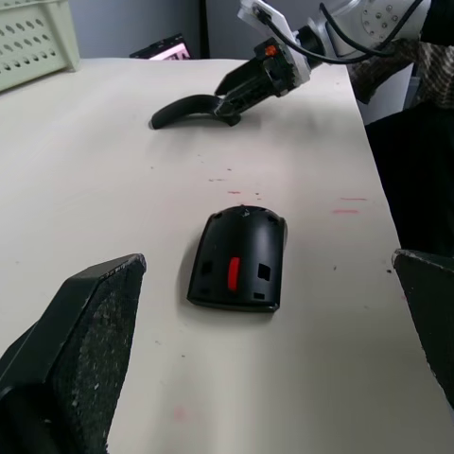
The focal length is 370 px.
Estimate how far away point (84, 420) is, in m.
0.063
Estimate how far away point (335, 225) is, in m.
0.295
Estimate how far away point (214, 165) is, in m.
0.380
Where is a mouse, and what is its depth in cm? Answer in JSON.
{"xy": [237, 269], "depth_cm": 22.6}
